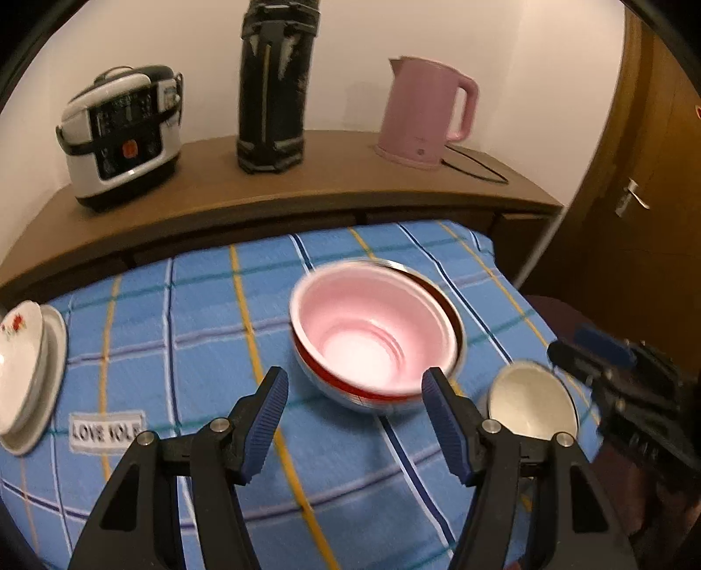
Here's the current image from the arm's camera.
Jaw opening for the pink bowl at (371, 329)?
117 mm
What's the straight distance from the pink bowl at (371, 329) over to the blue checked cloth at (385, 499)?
142 mm
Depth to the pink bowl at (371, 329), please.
234 mm
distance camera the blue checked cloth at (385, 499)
155 mm
